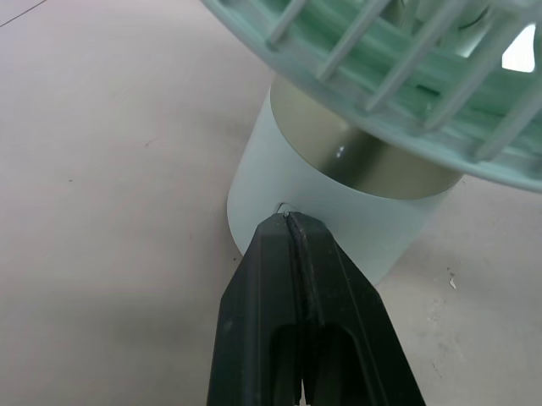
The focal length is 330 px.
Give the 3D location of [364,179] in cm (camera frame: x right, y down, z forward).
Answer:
(2.3, -0.6, 8.4)

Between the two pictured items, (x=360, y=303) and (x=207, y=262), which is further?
(x=207, y=262)

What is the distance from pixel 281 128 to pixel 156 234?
6.6cm

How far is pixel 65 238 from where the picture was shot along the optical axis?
11.8 centimetres

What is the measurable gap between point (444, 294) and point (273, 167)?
9.4 cm

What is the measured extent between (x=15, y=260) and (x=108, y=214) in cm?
3.3

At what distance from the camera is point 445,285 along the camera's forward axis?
13.9cm

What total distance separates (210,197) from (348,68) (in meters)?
0.093

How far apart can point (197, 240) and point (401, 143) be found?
0.089 metres

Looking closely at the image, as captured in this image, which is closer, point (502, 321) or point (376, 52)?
point (376, 52)

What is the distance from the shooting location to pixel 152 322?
0.105 meters

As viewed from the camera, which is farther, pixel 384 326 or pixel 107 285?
pixel 107 285

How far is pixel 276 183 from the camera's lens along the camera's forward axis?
0.099m

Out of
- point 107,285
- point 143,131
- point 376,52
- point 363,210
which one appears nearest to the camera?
point 376,52

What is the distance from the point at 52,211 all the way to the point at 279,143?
0.301 ft

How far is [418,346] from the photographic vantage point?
12.1cm

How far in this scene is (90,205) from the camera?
0.419 feet

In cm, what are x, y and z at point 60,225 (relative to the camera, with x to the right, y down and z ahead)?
(-7.8, 0.9, 12.1)

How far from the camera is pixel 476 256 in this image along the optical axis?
0.151 m

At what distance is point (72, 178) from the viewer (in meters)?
0.134

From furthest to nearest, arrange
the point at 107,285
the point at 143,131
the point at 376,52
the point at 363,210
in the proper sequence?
1. the point at 143,131
2. the point at 107,285
3. the point at 363,210
4. the point at 376,52

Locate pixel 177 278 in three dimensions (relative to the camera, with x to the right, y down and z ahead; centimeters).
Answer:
(-3.3, 2.7, 11.7)

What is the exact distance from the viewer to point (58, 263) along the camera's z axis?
11.3cm
